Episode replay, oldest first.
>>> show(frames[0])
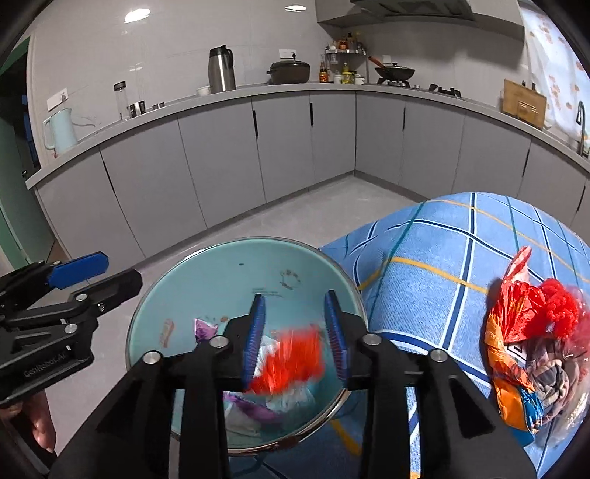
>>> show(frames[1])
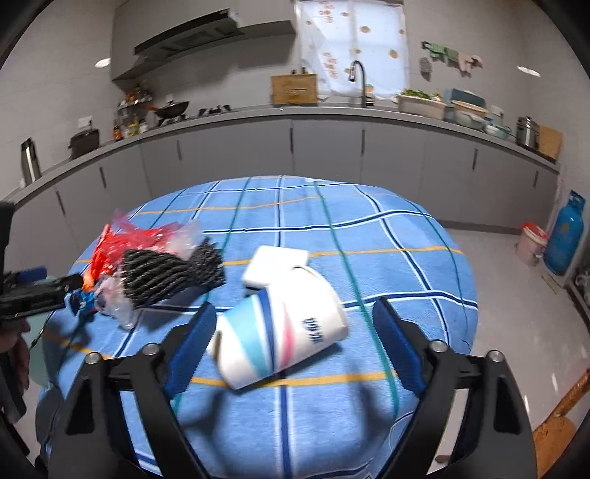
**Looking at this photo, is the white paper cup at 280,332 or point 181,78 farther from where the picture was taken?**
Point 181,78.

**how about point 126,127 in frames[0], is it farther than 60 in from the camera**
No.

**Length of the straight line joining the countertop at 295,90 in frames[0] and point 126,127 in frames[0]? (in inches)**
Roughly 35.6 in.

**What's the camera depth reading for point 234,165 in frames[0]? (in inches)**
Roughly 44.8 in.

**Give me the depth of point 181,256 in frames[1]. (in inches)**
Roughly 9.1 in.

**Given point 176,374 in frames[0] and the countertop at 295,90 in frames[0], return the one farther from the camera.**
The countertop at 295,90 in frames[0].

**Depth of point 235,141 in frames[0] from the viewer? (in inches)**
Roughly 42.1 in.

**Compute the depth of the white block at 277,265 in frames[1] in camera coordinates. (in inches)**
Roughly 8.7 in.

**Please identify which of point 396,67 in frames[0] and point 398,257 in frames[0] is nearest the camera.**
Point 398,257 in frames[0].

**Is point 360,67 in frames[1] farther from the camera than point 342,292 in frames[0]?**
Yes.

